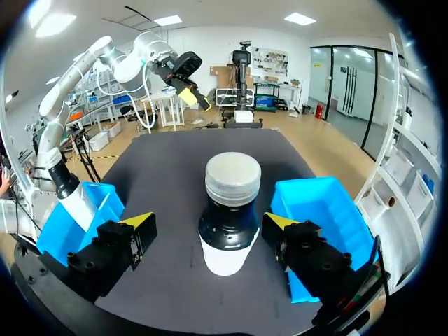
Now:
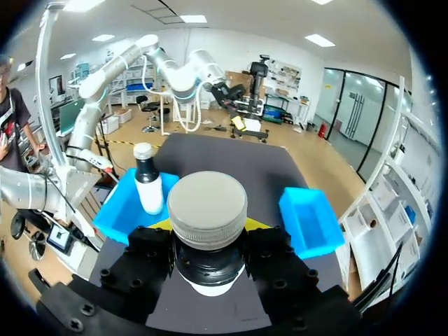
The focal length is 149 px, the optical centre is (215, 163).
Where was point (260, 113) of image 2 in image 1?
[252, 104]
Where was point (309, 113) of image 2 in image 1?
[303, 95]
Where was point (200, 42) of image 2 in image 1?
[179, 43]
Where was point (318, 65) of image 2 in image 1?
[304, 46]
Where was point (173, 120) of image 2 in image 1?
[163, 125]
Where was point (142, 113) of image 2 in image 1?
[129, 124]
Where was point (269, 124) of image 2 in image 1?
[263, 114]
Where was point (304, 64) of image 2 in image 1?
[289, 47]
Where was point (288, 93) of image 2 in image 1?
[278, 79]
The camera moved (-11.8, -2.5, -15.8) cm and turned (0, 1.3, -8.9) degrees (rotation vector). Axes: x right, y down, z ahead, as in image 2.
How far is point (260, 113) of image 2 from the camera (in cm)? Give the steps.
Match in image 1: (252, 104)
Lens distortion: too large to triangulate
Depth by eye ≈ 363.5 cm
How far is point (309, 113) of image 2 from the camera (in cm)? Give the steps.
Match in image 1: (303, 95)
Lens distortion: too large to triangulate
Depth by eye ≈ 409.9 cm
